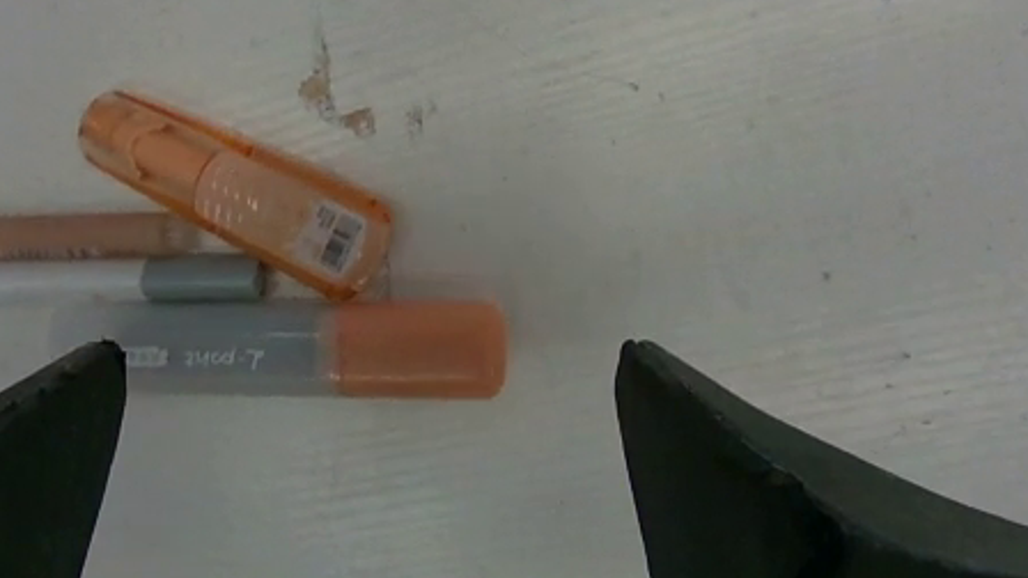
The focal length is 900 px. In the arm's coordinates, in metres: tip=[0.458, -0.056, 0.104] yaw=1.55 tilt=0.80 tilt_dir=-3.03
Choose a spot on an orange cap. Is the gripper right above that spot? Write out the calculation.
Orange cap: at (395, 349)
Going straight down, the gripper lands at: (440, 281)
Gap right in the image: about -0.009 m
Gap up in the image: about -0.015 m
Image right, in the arm's axes = (cos(yaw), sin(yaw)) = (cos(1.55), sin(1.55)) = (0.021, 1.000)
Image up, in the arm's axes = (-sin(yaw), cos(yaw)) = (-1.000, 0.021)
Move = gap right * image right + gap up * image up = -0.009 * (0.021, 1.000) + (-0.015) * (-1.000, 0.021) = (0.015, -0.009) m
New position = tip + move = (0.458, -0.056) + (0.015, -0.009) = (0.473, -0.065) m
Length of the move = sqrt(0.015^2 + (-0.009)^2) = 0.017 m
Lined up (within 0.02 m)? 0.017 < 0.02, so yes
